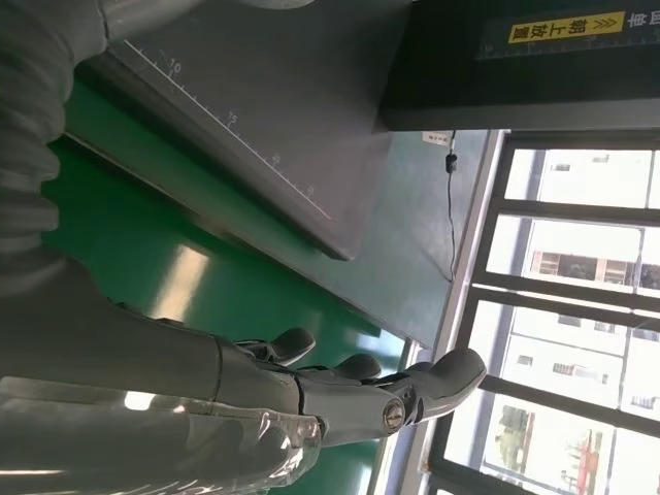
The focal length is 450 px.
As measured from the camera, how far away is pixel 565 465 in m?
2.431

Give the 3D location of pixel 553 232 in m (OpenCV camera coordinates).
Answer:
(1.506, -0.101, 2.882)

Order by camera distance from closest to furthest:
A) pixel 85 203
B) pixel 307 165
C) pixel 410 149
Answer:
pixel 85 203, pixel 307 165, pixel 410 149

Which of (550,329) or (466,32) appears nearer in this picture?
(466,32)

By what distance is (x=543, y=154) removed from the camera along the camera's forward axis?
3.064 m

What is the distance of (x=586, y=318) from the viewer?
103.36 inches

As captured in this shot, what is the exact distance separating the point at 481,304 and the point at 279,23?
2882 millimetres

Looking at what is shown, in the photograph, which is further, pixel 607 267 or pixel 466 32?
pixel 607 267

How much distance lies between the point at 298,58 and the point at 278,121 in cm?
5.1

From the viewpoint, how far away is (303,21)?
13.32 inches

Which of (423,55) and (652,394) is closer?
(423,55)

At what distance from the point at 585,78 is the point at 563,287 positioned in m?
2.760

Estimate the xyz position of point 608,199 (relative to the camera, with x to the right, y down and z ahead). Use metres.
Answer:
(1.822, -0.314, 2.762)

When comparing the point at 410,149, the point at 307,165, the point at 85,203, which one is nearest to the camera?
the point at 85,203

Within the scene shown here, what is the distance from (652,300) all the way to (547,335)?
635 millimetres

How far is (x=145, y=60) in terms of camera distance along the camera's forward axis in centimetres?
24.9

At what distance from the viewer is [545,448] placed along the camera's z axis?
2.507 meters

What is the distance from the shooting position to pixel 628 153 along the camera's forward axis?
2796 mm

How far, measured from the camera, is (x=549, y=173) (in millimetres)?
3001

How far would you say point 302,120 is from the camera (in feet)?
1.165

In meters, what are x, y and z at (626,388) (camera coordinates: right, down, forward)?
(1.718, 0.816, 2.423)

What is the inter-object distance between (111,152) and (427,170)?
1.428 ft

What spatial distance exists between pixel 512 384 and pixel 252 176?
2815 mm
